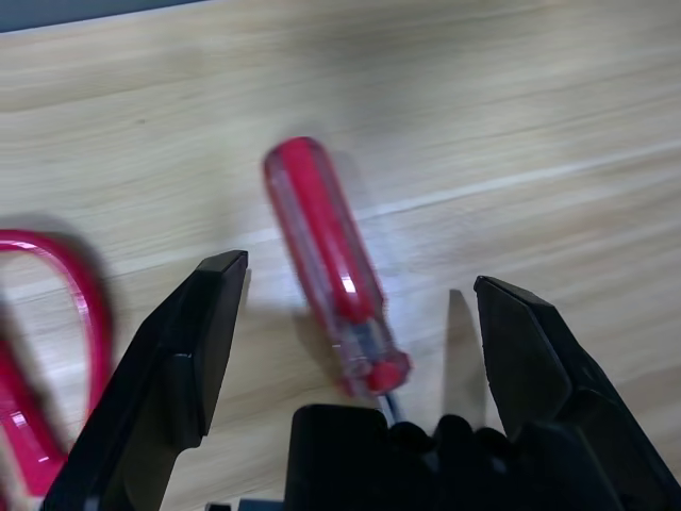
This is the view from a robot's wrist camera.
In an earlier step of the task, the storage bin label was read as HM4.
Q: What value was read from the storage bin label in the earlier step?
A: The label read HM4.
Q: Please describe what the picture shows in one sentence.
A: A screwdriver with a red and transparent handle lies on a light wood-grain surface between the two black jaws of a gripper, with a curved, glossy red object partly visible at the left.
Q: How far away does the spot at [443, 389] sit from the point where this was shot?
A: 13.0 cm
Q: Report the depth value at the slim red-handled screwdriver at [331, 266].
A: 12.5 cm
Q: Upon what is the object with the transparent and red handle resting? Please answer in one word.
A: Table
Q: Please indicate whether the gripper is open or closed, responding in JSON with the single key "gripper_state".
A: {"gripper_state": "open"}
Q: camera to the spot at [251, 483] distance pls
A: 12.7 cm
